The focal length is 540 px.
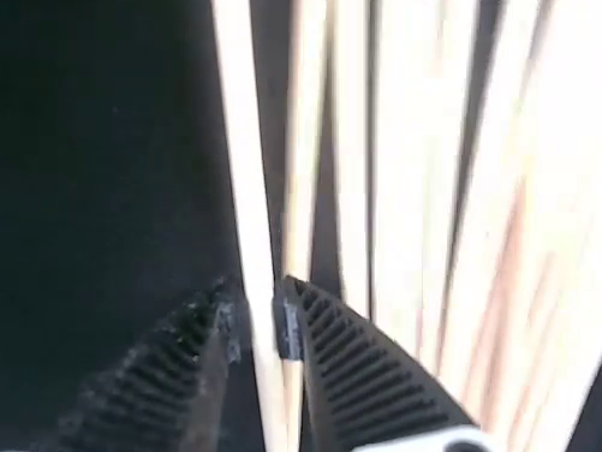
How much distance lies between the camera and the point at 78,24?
0.116 m

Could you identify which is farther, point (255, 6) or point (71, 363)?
point (71, 363)

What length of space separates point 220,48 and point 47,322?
8.5 centimetres

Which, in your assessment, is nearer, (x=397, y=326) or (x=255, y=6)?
(x=255, y=6)

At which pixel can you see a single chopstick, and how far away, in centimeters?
(233, 105), 12.4 centimeters

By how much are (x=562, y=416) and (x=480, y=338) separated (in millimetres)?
43

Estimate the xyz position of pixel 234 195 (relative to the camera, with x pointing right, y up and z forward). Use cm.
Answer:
(-1.6, 0.8, 13.4)

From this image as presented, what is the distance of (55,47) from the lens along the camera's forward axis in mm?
117

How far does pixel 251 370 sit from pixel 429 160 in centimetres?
7.3

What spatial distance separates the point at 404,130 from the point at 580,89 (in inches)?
1.57

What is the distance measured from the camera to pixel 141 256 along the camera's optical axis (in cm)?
13.9

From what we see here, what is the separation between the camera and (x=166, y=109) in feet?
0.407

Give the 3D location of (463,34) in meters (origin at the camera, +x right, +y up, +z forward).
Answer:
(0.035, 0.041, 0.116)

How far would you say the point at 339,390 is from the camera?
94 millimetres

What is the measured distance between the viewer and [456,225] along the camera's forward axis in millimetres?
134

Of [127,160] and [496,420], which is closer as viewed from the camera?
[127,160]

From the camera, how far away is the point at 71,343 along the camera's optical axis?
148mm

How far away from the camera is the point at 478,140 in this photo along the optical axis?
126 mm
